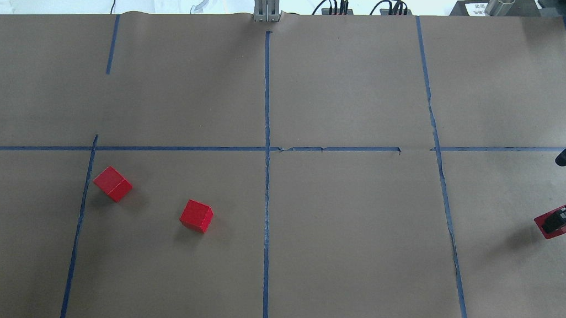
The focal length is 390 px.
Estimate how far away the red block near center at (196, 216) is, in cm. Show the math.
Edge pixels: (183, 209), (210, 222)
True size ≈ 6.2 cm
Size in the image = √((210 − 183)² + (222 − 209)²) = 30 px
Depth = focal length × true size ÷ size in the image = 390 × 6.2 ÷ 30 = 80.6 cm
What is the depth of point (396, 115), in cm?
93.3
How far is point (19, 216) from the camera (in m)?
0.832
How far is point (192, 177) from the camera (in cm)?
86.9
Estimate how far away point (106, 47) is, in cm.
99.3
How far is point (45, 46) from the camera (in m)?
0.993
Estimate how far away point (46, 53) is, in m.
0.987
